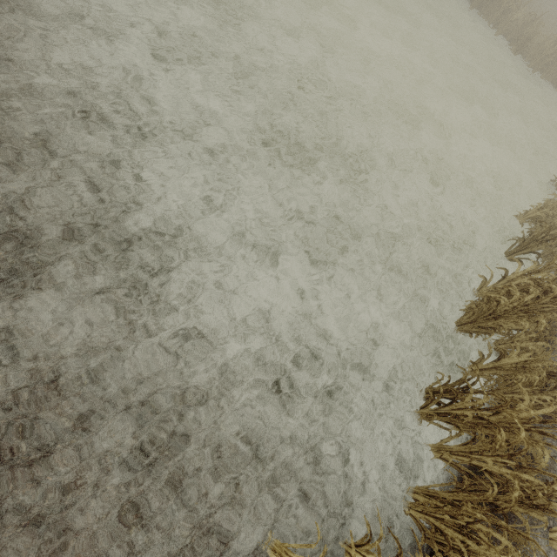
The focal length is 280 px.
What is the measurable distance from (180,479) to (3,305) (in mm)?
2783

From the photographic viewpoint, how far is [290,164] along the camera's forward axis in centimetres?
596

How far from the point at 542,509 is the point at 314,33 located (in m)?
12.0

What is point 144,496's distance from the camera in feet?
9.71

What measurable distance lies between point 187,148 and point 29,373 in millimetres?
4051

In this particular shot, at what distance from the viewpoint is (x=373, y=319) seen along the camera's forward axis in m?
5.19

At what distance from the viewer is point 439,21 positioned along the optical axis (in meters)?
15.5

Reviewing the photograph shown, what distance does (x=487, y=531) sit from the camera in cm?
305

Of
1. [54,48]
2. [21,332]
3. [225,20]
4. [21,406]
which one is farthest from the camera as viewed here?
[225,20]

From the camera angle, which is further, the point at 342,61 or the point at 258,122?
the point at 342,61

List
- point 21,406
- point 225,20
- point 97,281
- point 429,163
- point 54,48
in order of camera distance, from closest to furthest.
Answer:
point 21,406
point 97,281
point 54,48
point 225,20
point 429,163

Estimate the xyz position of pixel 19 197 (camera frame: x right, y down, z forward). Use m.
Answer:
(-3.34, -1.05, 3.59)

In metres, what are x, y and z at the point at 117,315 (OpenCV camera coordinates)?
(-2.04, 0.47, 3.53)

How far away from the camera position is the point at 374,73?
9523mm

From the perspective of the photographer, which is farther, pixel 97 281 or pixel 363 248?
pixel 363 248

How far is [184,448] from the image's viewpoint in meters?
3.26

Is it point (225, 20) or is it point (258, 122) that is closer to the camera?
point (258, 122)

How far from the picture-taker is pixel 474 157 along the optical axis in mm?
10133

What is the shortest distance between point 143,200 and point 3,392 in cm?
285

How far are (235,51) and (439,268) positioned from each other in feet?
23.5

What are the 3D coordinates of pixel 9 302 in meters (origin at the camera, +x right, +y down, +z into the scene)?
(-3.04, 0.27, 3.14)

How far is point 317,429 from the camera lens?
156 inches

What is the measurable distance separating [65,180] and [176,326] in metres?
2.59
